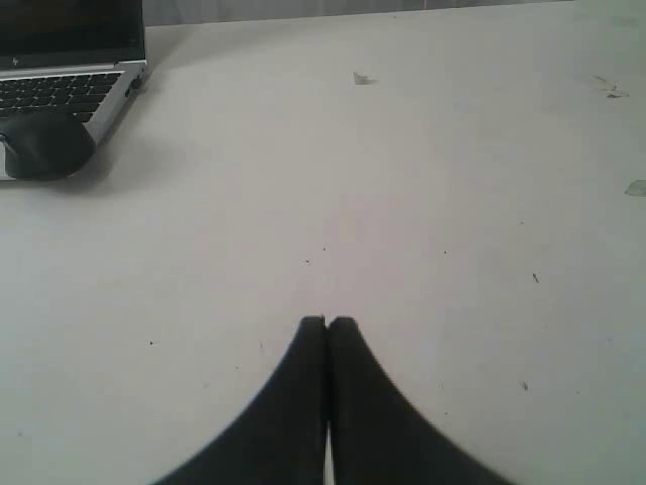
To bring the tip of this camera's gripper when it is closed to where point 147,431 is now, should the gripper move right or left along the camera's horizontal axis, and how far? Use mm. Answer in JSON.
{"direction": "left", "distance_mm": 84}

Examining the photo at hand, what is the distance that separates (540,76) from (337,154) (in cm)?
24.8

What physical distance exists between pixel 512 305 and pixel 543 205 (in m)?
0.10

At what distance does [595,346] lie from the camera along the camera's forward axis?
0.856ft

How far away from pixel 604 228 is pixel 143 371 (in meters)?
0.30

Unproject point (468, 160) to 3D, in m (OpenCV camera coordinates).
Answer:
(0.119, -0.048, 0.402)

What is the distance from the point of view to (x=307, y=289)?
0.30 metres

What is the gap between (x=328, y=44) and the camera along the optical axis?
613 millimetres

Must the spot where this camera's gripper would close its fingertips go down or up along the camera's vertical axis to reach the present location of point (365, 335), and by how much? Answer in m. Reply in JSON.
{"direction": "down", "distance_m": 0.032}

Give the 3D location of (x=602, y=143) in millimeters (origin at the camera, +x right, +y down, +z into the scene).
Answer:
(229, -62, 409)

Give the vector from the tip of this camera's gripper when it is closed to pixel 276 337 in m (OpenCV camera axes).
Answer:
(-0.027, 0.033, 0.155)

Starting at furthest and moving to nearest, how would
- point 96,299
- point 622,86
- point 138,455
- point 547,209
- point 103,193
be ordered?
1. point 622,86
2. point 103,193
3. point 547,209
4. point 96,299
5. point 138,455

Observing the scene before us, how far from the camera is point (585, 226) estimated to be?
333 mm

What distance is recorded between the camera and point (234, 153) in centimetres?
42.8

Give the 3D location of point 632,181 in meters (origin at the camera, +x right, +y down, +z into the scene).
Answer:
(0.229, -0.028, 0.369)

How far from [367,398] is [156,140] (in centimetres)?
41.3

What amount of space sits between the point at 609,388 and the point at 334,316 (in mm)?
140

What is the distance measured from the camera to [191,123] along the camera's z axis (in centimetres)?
47.2

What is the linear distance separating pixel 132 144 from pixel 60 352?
0.730 feet

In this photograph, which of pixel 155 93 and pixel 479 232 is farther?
pixel 155 93

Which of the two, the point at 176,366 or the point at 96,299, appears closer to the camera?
the point at 176,366

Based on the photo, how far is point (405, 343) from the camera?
0.879ft

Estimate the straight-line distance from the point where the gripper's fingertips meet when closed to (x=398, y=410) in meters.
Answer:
0.04

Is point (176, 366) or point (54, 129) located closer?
point (176, 366)

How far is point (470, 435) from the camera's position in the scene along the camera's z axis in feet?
0.74

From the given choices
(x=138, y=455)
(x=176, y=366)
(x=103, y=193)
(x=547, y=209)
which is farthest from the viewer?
(x=103, y=193)

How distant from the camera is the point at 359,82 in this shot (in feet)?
1.72
